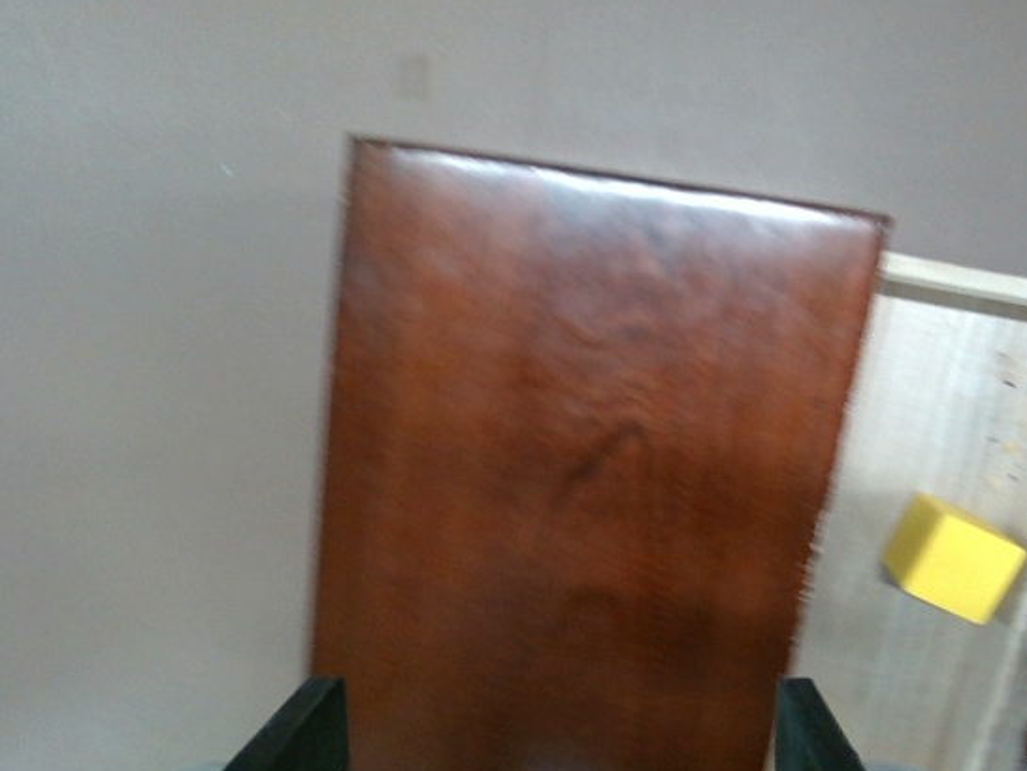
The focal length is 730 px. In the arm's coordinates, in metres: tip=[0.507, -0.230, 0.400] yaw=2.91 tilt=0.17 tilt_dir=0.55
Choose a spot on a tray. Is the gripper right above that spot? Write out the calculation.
Tray: at (943, 402)
Spot straight below the gripper: (638, 468)
Error right in the image ≈ 0.171 m
Error up in the image ≈ 0.016 m
Image right, in the arm's axes = (cos(yaw), sin(yaw)) = (cos(2.91), sin(2.91)) = (-0.973, 0.230)
Image up, in the arm's axes = (-sin(yaw), cos(yaw)) = (-0.230, -0.973)
Move = error right × image right + error up × image up = 0.171 × (-0.973, 0.230) + 0.016 × (-0.230, -0.973) = (-0.170, 0.024) m
New position = tip + move = (0.507, -0.230) + (-0.170, 0.024) = (0.337, -0.206) m
Distance to move = √((-0.170)² + 0.024²) = 0.172 m
Lined up (within 0.02 m)? 0.172 ≥ 0.02, so no
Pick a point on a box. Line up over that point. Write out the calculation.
Box: at (585, 515)
Spot straight below the gripper: (638, 468)
Error right in the image ≈ -0.027 m
Error up in the image ≈ -0.025 m
Image right, in the arm's axes = (cos(yaw), sin(yaw)) = (cos(2.91), sin(2.91)) = (-0.973, 0.230)
Image up, in the arm's axes = (-sin(yaw), cos(yaw)) = (-0.230, -0.973)
Move = error right × image right + error up × image up = -0.027 × (-0.973, 0.230) + (-0.025) × (-0.230, -0.973) = (0.032, 0.018) m
New position = tip + move = (0.507, -0.230) + (0.032, 0.018) = (0.539, -0.212) m
Distance to move = √(0.032² + 0.018²) = 0.037 m
Lined up before the move (within 0.02 m)? 0.037 ≥ 0.02, so no
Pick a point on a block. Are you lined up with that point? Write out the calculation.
Block: at (954, 555)
Spot straight below the gripper: (638, 468)
Error right in the image ≈ 0.167 m
Error up in the image ≈ -0.058 m
Image right, in the arm's axes = (cos(yaw), sin(yaw)) = (cos(2.91), sin(2.91)) = (-0.973, 0.230)
Image up, in the arm's axes = (-sin(yaw), cos(yaw)) = (-0.230, -0.973)
Move = error right × image right + error up × image up = 0.167 × (-0.973, 0.230) + (-0.058) × (-0.230, -0.973) = (-0.149, 0.095) m
New position = tip + move = (0.507, -0.230) + (-0.149, 0.095) = (0.358, -0.135) m
Distance to move = √((-0.149)² + 0.095²) = 0.177 m
Lined up (within 0.02 m)? 0.177 ≥ 0.02, so no
